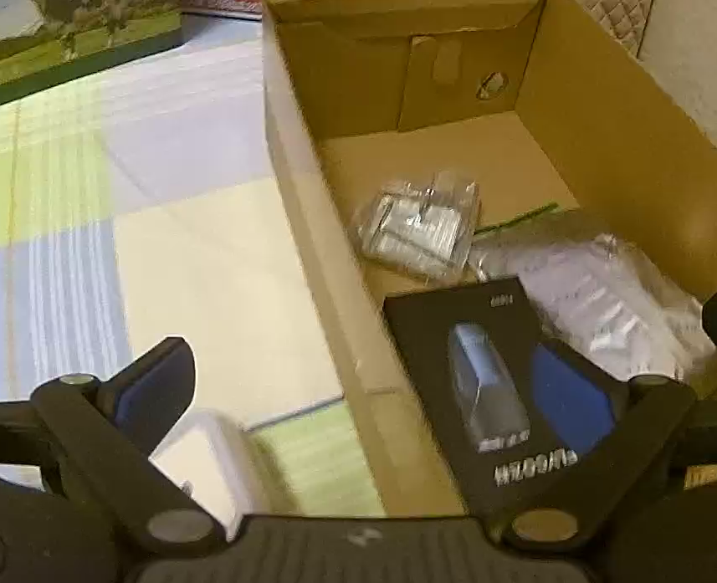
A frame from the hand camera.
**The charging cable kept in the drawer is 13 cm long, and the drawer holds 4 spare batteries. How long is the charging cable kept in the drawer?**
The charging cable is 13 cm long.

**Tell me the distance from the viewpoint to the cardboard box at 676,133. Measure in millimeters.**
roughly 318 mm

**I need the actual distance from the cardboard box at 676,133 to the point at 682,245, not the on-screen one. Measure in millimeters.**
roughly 67 mm

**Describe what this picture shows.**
A two-fingered gripper is held over an open cardboard box containing a black product box and clear plastic packages, beside a colourful checked cloth.

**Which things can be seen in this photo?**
An open cardboard box, a black product box, clear plastic packages, a checked cloth, a rounded white object and a black gripper.

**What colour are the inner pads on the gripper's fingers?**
Dark blue

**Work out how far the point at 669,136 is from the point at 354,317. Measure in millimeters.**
roughly 218 mm

